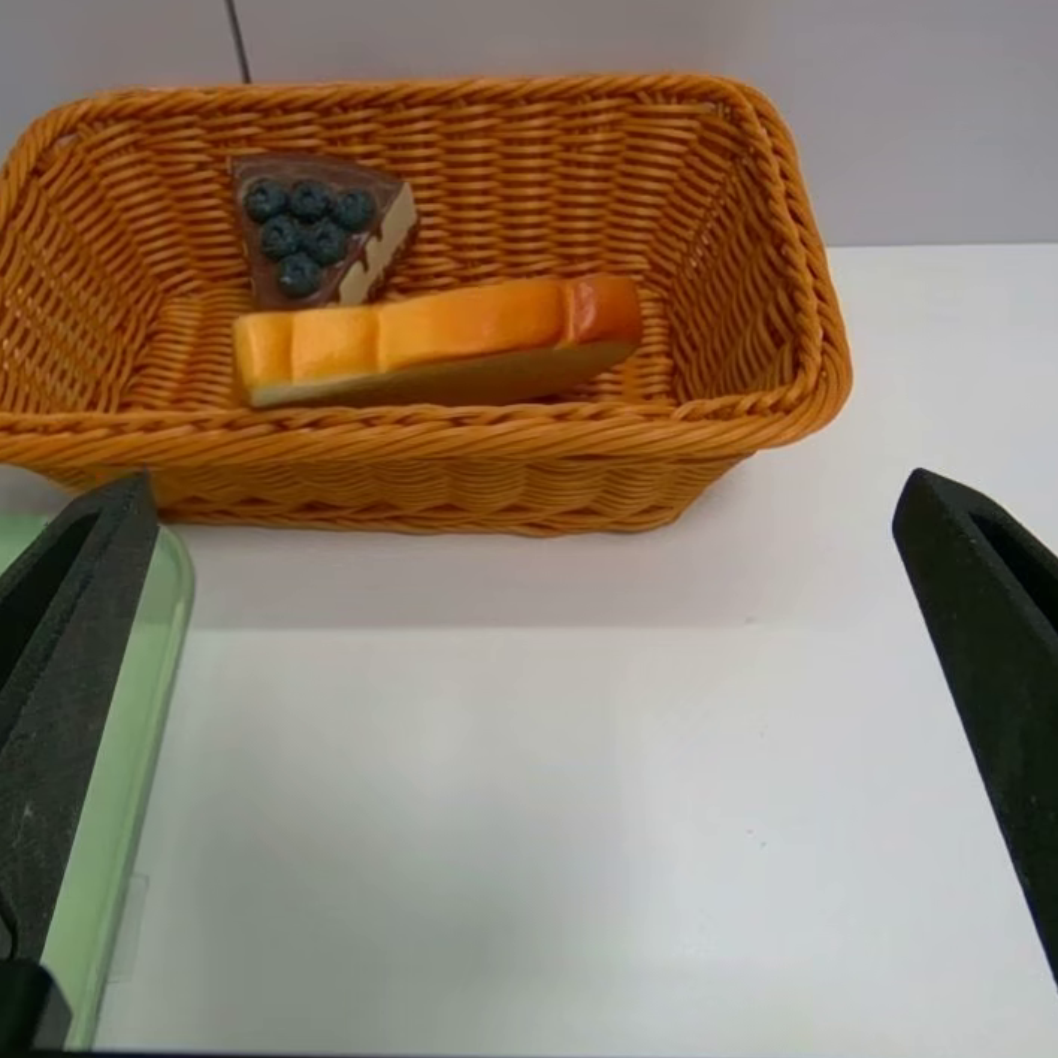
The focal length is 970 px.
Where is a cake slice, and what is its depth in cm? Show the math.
Pixel: (328, 211)
Opposite edges: (242, 234), (415, 220)
Size in the image = √((415 − 242)² + (234 − 220)²) = 174 px
Real size ≈ 7.1 cm
Depth = focal length × real size ÷ size in the image = 970 × 7.1 ÷ 174 = 39.6 cm
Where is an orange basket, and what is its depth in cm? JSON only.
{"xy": [613, 174], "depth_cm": 40.4}
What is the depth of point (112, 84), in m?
0.402
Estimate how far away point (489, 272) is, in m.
0.429
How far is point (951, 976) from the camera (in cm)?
26.1
